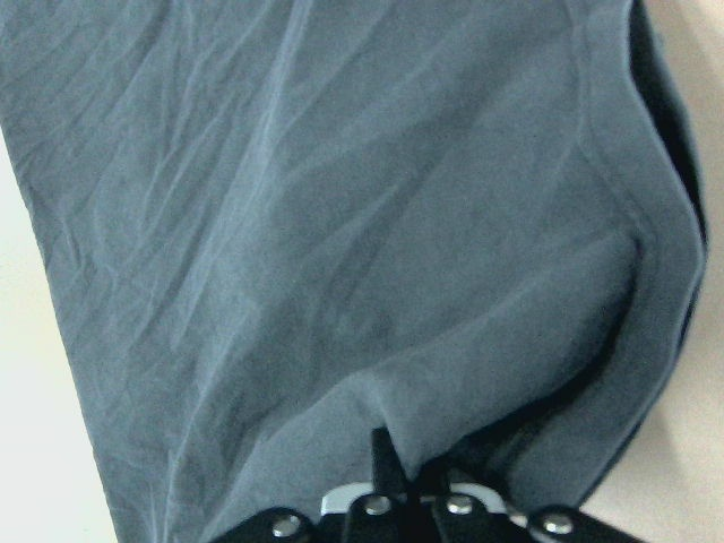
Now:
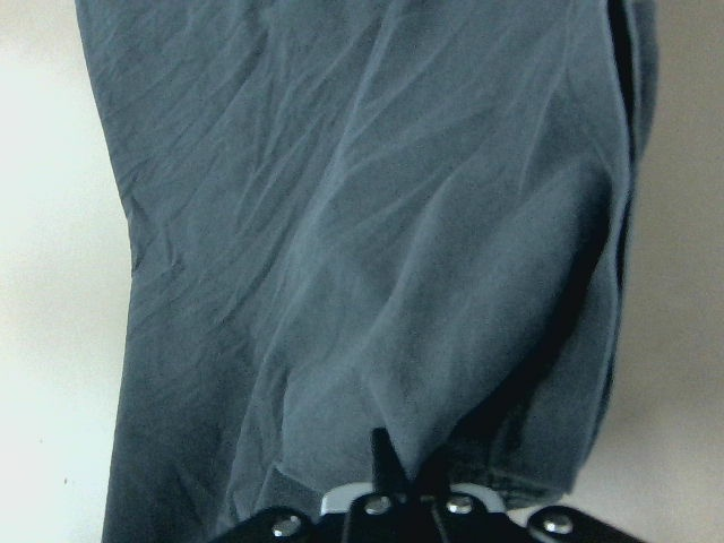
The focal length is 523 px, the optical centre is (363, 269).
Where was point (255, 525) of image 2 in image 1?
on the gripper
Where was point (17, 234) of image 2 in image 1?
out of view
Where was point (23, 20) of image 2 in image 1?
out of view
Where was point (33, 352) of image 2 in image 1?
out of view
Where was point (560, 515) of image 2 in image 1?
on the gripper
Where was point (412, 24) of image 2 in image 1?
out of view
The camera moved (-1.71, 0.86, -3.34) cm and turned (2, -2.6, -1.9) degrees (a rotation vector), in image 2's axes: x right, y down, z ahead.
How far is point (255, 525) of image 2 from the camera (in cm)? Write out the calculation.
Match in image 1: it moves with the camera, so can't triangulate
Estimated depth ≈ 13.6 cm
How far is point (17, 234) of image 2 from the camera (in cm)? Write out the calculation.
Match in image 1: out of view, so can't triangulate
Estimated depth ≈ 46.8 cm
